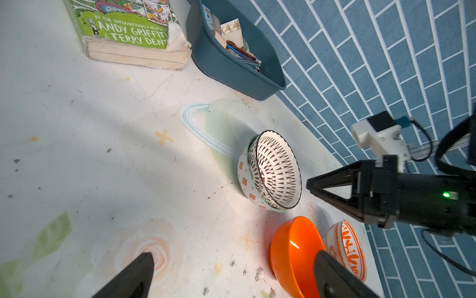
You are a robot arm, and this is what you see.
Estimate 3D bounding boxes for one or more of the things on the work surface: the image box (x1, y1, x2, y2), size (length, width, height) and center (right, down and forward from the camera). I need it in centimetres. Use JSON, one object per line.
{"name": "white orange patterned bowl", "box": [238, 144, 287, 212], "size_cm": [10.1, 2.8, 5.4], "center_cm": [1.2, 5.6, 25.0]}

